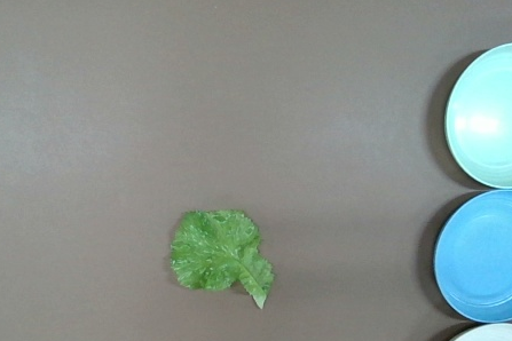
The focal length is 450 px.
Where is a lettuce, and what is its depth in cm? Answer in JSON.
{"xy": [215, 244], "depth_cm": 62.0}
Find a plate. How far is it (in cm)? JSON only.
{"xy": [501, 128], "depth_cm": 63.0}
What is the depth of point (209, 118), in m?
0.607
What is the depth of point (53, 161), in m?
0.598
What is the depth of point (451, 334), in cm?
68.1
